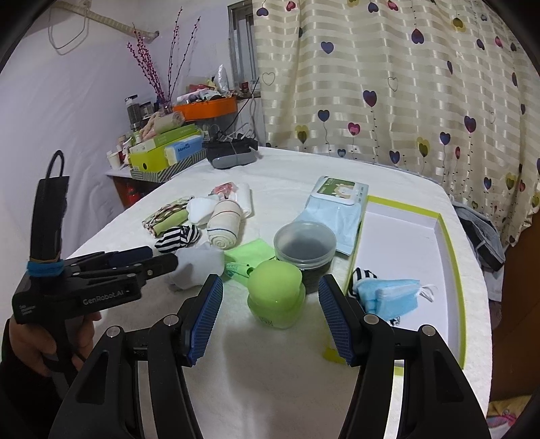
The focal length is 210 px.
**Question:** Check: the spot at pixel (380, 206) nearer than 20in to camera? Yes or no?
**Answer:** yes

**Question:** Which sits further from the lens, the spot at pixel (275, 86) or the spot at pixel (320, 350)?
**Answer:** spot at pixel (275, 86)

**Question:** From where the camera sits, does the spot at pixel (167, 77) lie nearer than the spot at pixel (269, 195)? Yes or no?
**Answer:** no

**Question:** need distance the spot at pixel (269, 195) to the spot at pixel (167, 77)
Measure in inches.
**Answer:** 38.8

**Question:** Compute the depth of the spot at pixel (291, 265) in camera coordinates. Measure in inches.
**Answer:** 7.8

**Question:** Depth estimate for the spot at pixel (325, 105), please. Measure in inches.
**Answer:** 24.9

